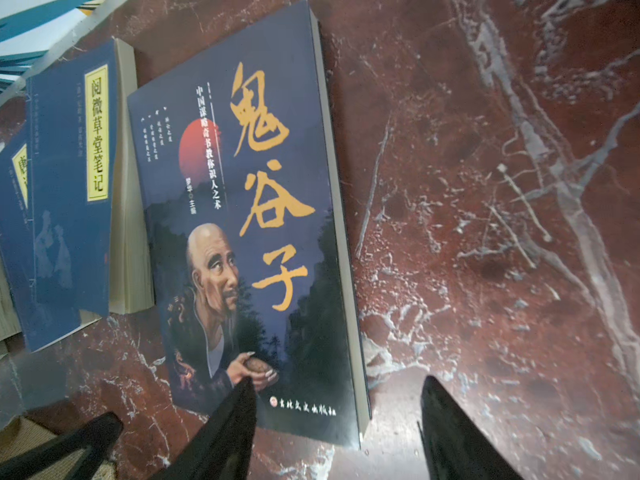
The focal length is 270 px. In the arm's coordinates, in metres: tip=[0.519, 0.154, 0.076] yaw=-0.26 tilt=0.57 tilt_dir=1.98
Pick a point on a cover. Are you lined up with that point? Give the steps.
Cover: at (72, 92)
Spot straight below the gripper: (376, 331)
Error right in the image ≈ -0.246 m
Error up in the image ≈ 0.155 m
Image right, in the arm's axes = (cos(yaw), sin(yaw)) = (cos(-0.26), sin(-0.26)) = (0.966, -0.257)
Image up, in the arm's axes = (-sin(yaw), cos(yaw)) = (0.257, 0.966)
Move = error right * image right + error up * image up = -0.246 * (0.966, -0.257) + 0.155 * (0.257, 0.966) = (-0.198, 0.213) m
Target = tip + move = (0.519, 0.154) + (-0.198, 0.213) = (0.321, 0.367) m
Length of the move = sqrt((-0.198)^2 + 0.213^2) = 0.291 m
Lined up (within 0.02 m)? 0.291 >= 0.02, so no
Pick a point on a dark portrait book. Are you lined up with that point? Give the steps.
Dark portrait book: at (232, 125)
Spot straight below the gripper: (376, 331)
Error right in the image ≈ -0.081 m
Error up in the image ≈ 0.109 m
Image right, in the arm's axes = (cos(yaw), sin(yaw)) = (cos(-0.26), sin(-0.26)) = (0.966, -0.257)
Image up, in the arm's axes = (-sin(yaw), cos(yaw)) = (0.257, 0.966)
Move = error right * image right + error up * image up = -0.081 * (0.966, -0.257) + 0.109 * (0.257, 0.966) = (-0.050, 0.126) m
Target = tip + move = (0.519, 0.154) + (-0.050, 0.126) = (0.469, 0.280) m
Length of the move = sqrt((-0.050)^2 + 0.126^2) = 0.136 m
Lined up (within 0.02 m)? 0.136 >= 0.02, so no
